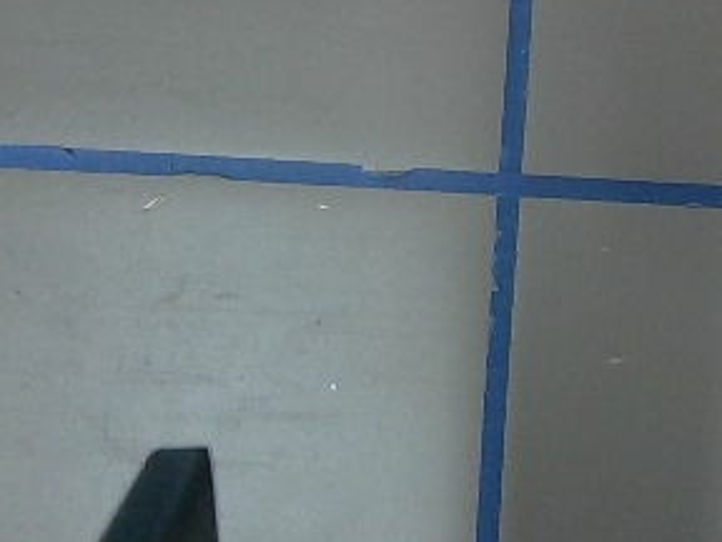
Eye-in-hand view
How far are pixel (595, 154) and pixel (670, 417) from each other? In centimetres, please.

roughly 11.9 cm

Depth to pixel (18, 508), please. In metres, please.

roughly 0.533 m

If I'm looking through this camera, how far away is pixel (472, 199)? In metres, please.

roughly 0.502 m

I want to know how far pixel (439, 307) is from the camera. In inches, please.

roughly 20.0 in

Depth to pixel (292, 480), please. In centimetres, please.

roughly 52.2 cm

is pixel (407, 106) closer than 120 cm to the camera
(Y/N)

Y

